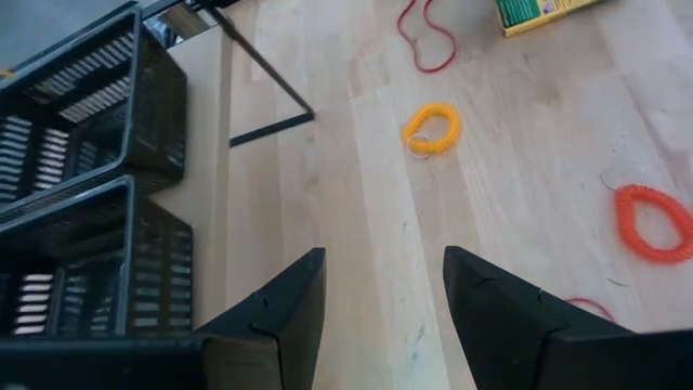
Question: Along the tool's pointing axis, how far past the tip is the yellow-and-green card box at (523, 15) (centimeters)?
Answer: 26.8 cm

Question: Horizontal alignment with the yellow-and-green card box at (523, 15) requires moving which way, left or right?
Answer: right

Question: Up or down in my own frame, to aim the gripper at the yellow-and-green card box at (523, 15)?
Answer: up

